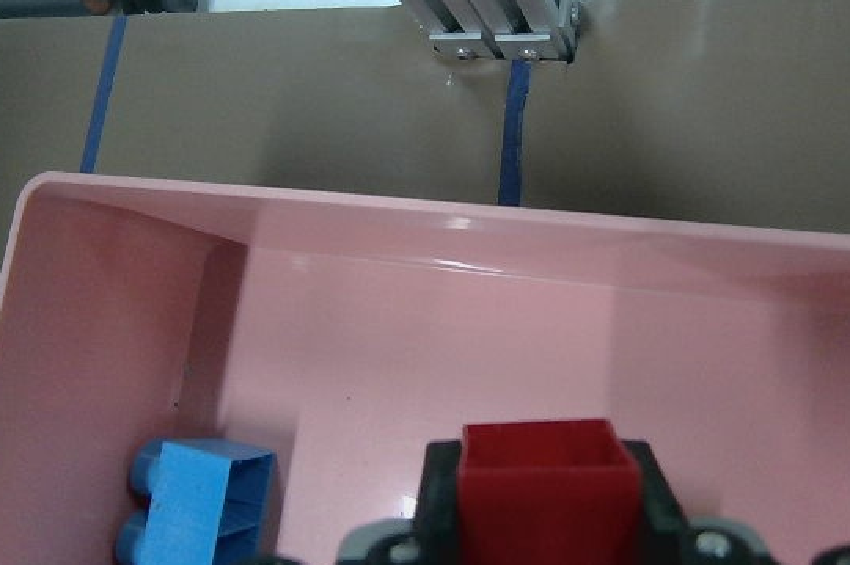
**Question:** Under 12 inches from my fingertips to the blue block @ [206, 485]? Yes or no?
**Answer:** Yes.

